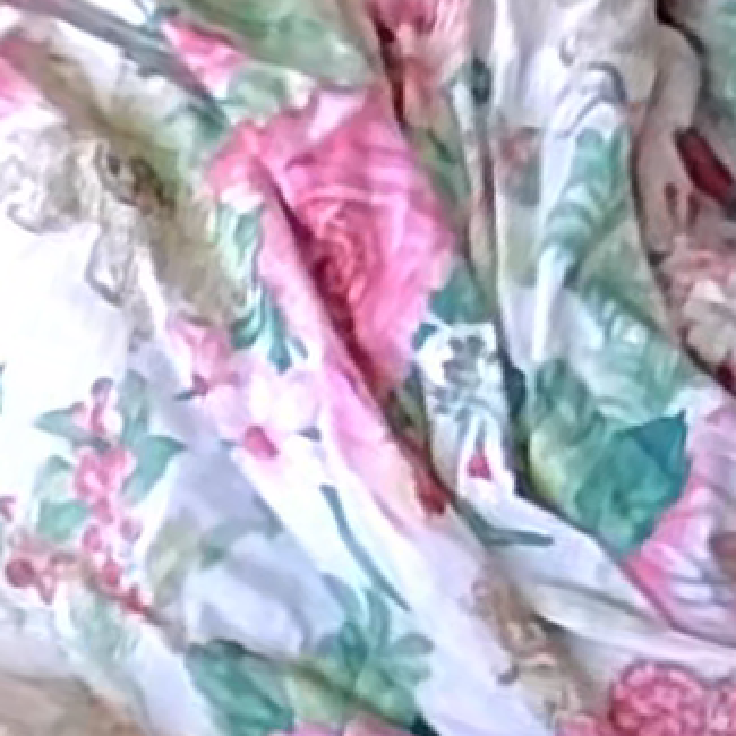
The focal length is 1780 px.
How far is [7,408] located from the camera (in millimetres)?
907

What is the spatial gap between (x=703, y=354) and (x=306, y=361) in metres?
0.191

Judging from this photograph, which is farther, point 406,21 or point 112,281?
point 406,21

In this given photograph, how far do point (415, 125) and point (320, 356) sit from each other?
0.174m

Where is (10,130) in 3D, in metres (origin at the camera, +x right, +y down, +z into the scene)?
(-0.180, -0.120, 0.896)

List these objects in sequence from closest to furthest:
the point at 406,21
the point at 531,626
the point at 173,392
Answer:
1. the point at 531,626
2. the point at 173,392
3. the point at 406,21

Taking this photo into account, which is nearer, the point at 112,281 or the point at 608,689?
the point at 608,689

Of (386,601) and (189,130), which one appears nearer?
(386,601)

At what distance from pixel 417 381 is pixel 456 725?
0.166 meters

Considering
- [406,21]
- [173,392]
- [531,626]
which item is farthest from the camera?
[406,21]

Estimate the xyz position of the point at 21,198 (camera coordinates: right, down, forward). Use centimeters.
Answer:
(-17.4, -8.6, 89.6)

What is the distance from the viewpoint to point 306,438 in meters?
0.840

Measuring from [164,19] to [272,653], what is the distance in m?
0.340

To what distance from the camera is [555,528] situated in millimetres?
820

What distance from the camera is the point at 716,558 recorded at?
0.782 m

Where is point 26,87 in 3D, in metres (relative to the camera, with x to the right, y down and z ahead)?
(-0.174, -0.143, 0.904)

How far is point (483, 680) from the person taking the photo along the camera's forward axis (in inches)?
31.22

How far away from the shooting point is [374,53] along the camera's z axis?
990 mm

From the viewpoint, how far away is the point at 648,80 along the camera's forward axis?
929 millimetres

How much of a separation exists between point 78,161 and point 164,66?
84 mm

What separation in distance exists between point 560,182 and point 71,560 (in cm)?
31.0

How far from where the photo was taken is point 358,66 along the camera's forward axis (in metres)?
0.942

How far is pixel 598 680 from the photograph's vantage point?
0.804m
